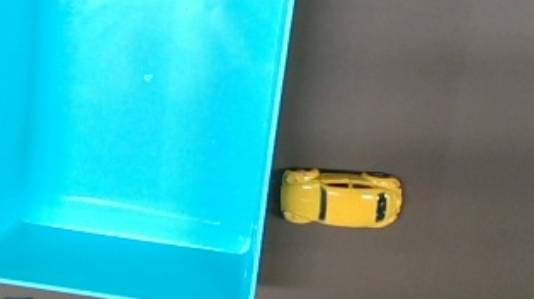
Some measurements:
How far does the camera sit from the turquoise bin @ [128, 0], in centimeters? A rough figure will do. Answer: About 58 cm
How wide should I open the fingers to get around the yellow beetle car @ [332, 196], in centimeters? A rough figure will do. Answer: About 5 cm
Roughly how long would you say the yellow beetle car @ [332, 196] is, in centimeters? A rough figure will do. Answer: About 10 cm
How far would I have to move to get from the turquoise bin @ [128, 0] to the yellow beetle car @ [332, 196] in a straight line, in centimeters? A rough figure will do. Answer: About 25 cm
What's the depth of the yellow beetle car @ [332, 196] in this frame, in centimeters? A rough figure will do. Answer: About 56 cm
